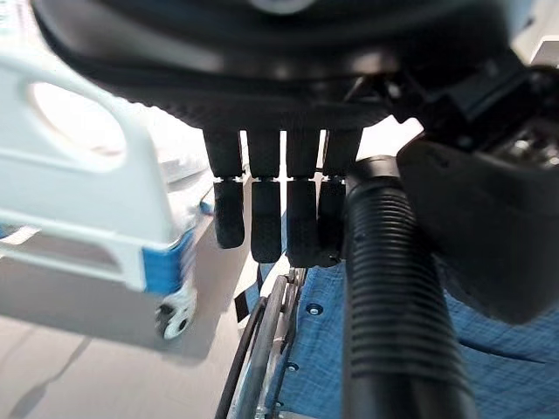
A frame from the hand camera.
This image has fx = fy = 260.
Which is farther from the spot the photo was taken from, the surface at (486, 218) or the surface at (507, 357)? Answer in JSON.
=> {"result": "surface at (507, 357)"}
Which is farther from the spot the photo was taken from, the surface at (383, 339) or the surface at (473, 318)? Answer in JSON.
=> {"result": "surface at (473, 318)"}
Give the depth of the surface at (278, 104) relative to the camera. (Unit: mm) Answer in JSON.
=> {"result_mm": 63}
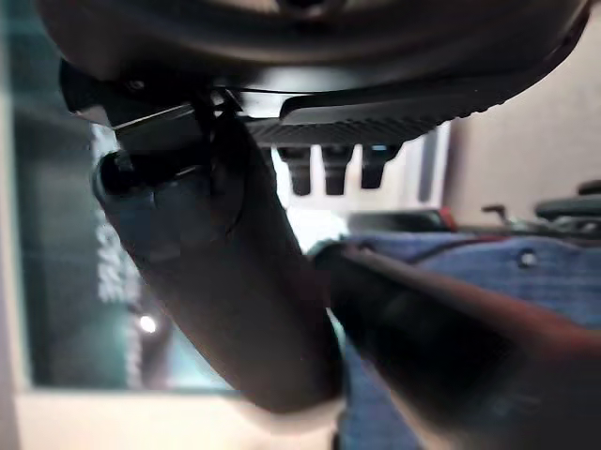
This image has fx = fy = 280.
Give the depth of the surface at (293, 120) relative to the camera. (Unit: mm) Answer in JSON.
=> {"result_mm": 71}
